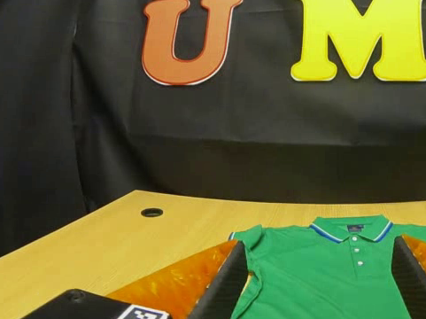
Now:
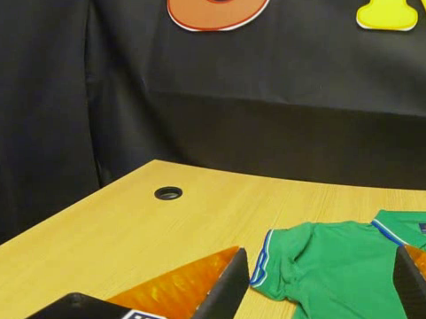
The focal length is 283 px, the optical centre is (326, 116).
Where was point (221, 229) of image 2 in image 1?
[195, 236]
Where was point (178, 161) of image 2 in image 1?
[156, 191]
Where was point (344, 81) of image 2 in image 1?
[281, 122]
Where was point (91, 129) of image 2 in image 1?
[79, 165]
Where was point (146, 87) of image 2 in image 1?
[128, 129]
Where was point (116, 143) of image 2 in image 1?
[101, 177]
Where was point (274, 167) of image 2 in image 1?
[234, 191]
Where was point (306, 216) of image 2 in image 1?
[260, 223]
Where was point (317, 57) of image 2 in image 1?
[260, 104]
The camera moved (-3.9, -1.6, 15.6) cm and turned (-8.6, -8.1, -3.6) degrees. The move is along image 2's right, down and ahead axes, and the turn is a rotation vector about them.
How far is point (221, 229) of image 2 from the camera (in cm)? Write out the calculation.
Same point in image 1: (195, 236)
Lens distortion: too large to triangulate
Depth by eye ≈ 37.1 cm
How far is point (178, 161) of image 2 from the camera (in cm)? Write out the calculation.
Same point in image 1: (156, 191)
Lens distortion: too large to triangulate
Depth by eye ≈ 56.4 cm
